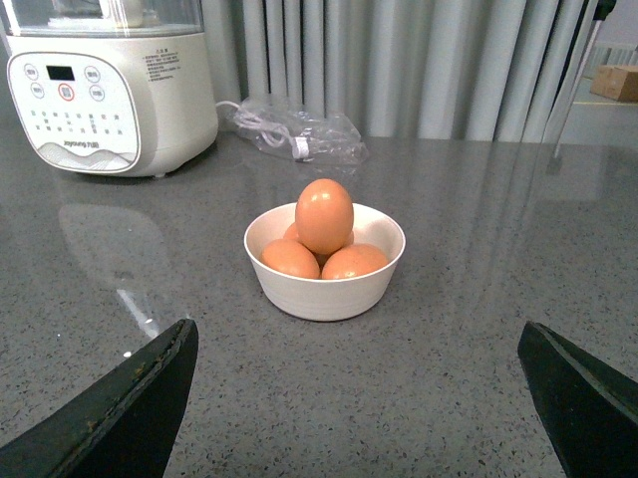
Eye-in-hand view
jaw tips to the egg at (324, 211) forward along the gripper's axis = 7 in
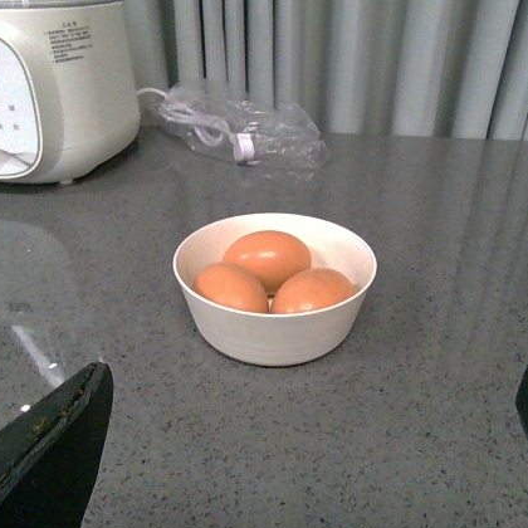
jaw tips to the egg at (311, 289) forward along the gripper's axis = 6 in
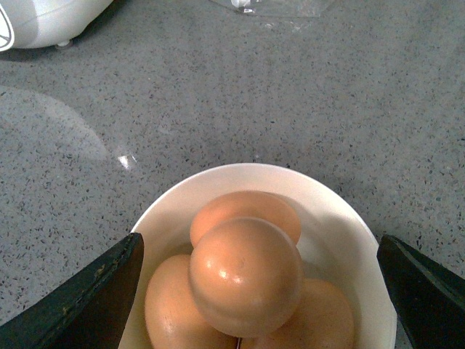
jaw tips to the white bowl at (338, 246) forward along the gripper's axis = 1 in
